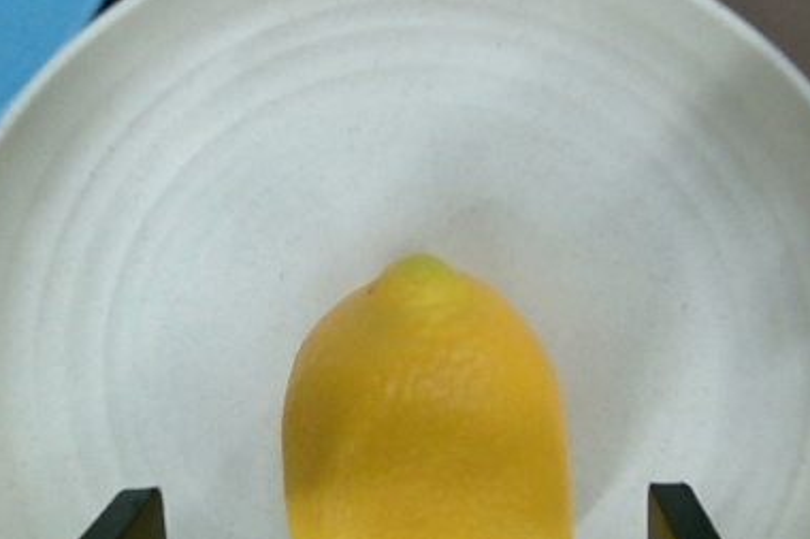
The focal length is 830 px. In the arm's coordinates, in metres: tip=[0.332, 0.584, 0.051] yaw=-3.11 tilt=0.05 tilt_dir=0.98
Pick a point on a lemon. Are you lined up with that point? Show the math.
Lemon: at (429, 505)
Spot straight below the gripper: (407, 498)
Gap right in the picture: about 0.004 m
Gap up in the picture: about -0.002 m
Picture right, in the arm's axes = (cos(yaw), sin(yaw)) = (cos(-3.11), sin(-3.11)) = (-1.000, -0.032)
Picture up, in the arm's axes = (-sin(yaw), cos(yaw)) = (0.032, -1.000)
Move = gap right * picture right + gap up * picture up = 0.004 * (-1.000, -0.032) + (-0.002) * (0.032, -1.000) = (-0.004, 0.002) m
Goal = tip + move = (0.332, 0.584) + (-0.004, 0.002) = (0.328, 0.586) m
Distance to move = sqrt((-0.004)^2 + 0.002^2) = 0.004 m
Lined up (within 0.02 m)? 0.004 < 0.02, so yes
